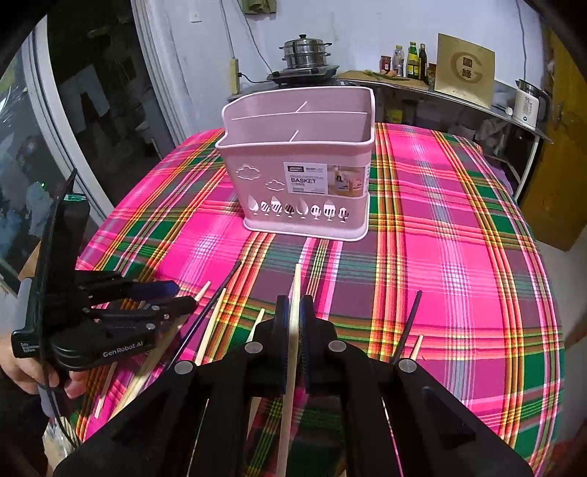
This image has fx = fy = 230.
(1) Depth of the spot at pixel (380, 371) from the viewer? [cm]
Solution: 6.6 cm
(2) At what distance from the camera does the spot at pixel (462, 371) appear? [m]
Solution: 0.122 m
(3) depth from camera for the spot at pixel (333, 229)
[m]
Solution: 0.232 m
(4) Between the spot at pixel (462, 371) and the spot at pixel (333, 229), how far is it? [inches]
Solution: 7.4 in
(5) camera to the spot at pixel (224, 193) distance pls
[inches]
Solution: 12.8 in
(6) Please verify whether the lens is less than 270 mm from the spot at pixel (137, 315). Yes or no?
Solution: yes
